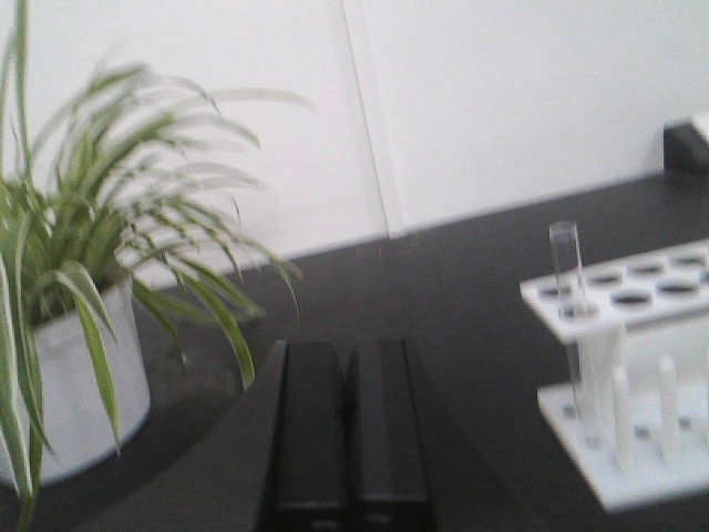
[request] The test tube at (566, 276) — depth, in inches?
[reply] around 12.7 in
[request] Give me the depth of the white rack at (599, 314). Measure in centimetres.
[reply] around 32.5 cm
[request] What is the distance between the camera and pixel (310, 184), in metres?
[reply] around 0.850 m
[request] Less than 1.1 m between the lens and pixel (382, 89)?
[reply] yep
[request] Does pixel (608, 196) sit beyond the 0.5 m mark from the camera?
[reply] yep
